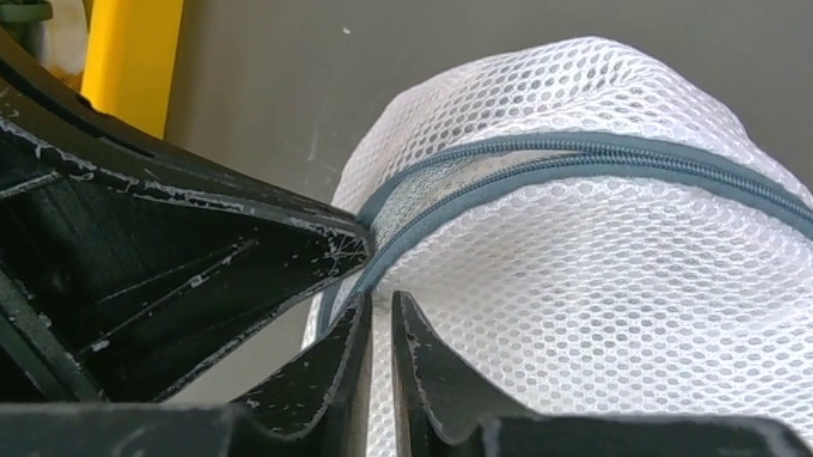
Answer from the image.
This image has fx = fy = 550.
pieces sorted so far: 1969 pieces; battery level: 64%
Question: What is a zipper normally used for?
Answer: It is used to open and close things like bags and clothing.

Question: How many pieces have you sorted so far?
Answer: I have sorted 1969 pieces so far.

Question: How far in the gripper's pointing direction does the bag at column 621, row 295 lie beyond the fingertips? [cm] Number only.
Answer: 0.9

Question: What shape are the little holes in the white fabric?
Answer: Small rounded ovals

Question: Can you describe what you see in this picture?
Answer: Black gripper parts are at a white mesh bag with a partly open grey-blue zipper, lying on a grey surface with something yellow at the top left.

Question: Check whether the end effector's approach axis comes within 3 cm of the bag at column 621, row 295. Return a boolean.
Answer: false

